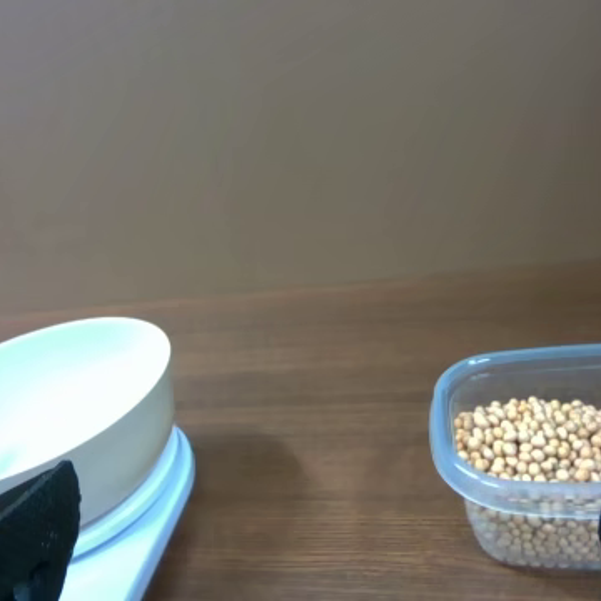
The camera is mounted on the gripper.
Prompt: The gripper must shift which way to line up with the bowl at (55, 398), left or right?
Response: left

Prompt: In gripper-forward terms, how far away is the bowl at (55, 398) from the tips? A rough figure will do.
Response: about 0.25 meters

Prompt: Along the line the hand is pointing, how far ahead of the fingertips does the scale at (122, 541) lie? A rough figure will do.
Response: about 0.15 meters

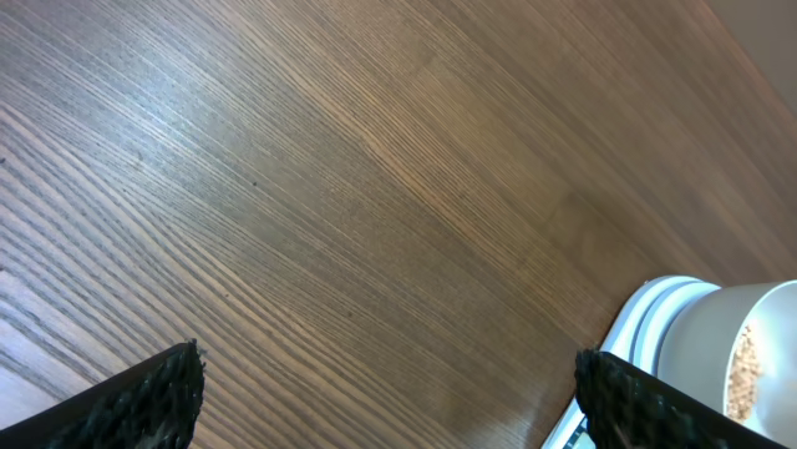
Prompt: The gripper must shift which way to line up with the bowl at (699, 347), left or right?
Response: right

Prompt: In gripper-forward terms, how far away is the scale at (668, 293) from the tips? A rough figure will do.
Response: about 0.21 meters

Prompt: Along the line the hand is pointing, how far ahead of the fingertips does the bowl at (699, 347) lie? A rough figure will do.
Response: about 0.15 meters

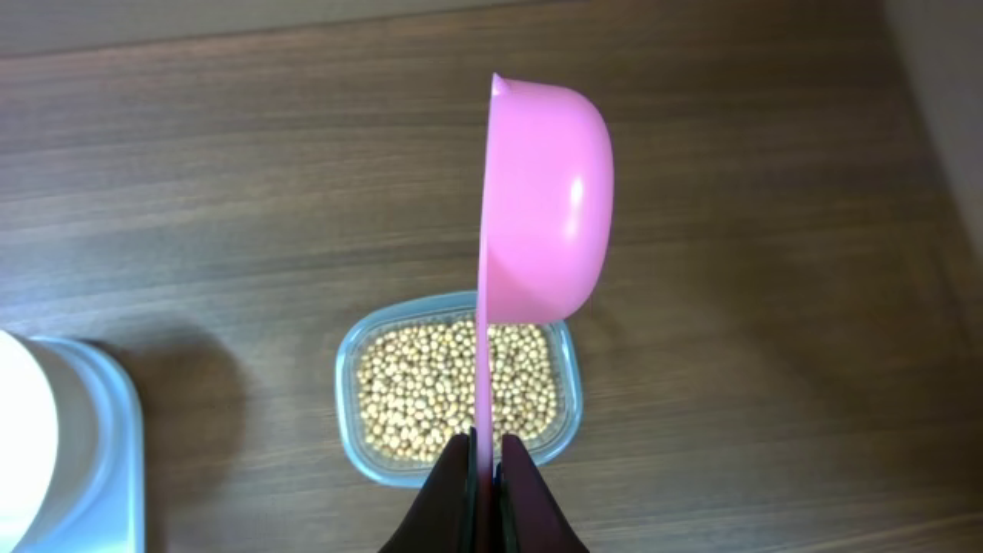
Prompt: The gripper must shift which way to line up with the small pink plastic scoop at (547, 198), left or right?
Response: right

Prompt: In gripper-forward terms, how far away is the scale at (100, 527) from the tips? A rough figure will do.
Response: about 0.17 meters

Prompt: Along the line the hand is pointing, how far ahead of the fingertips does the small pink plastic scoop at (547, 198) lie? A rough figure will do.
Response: about 0.04 meters

